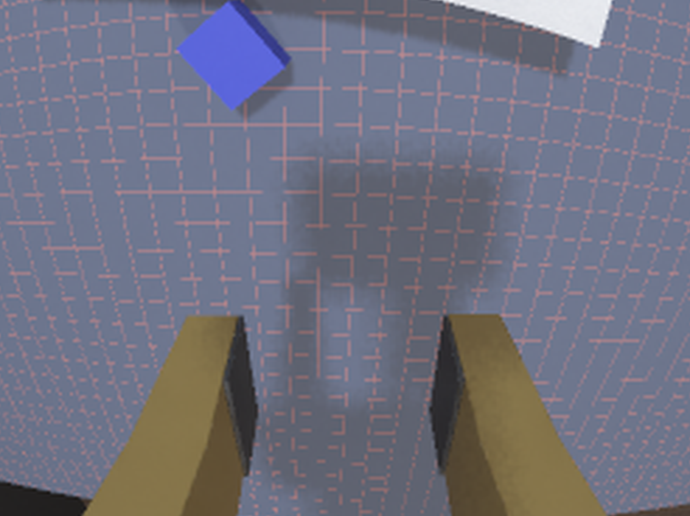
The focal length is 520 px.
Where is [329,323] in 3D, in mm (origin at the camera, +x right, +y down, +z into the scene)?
(-6, 24, 191)

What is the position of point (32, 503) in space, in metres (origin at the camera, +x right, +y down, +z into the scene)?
(-0.945, 0.723, 1.255)

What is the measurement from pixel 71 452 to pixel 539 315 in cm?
24.2

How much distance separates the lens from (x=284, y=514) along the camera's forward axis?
26.1 cm

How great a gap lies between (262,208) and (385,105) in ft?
0.170

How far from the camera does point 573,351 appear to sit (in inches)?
7.77

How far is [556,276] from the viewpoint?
0.179m

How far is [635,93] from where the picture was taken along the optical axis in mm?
143

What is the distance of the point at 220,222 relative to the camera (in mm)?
171

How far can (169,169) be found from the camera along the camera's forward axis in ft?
0.528

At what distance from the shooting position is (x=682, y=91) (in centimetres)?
14.1

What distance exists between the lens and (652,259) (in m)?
0.174
